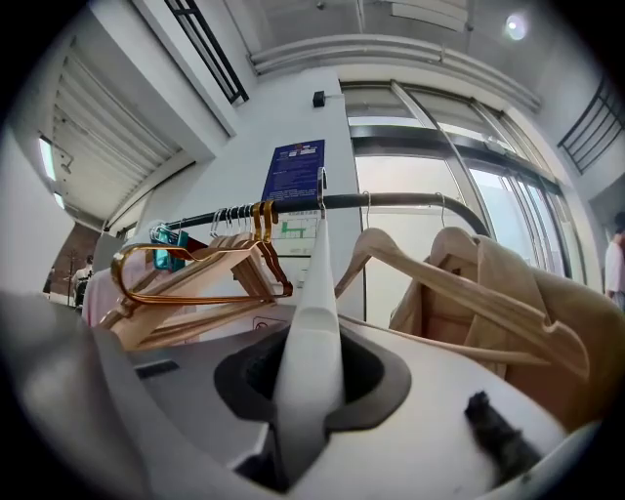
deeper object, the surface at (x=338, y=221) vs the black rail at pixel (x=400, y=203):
surface at (x=338, y=221)
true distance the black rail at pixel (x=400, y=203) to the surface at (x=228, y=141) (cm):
155.4
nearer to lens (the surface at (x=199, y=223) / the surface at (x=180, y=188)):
surface at (x=199, y=223)
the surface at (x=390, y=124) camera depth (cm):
104.8
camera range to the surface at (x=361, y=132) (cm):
106.4
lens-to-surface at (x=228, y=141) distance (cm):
106.6
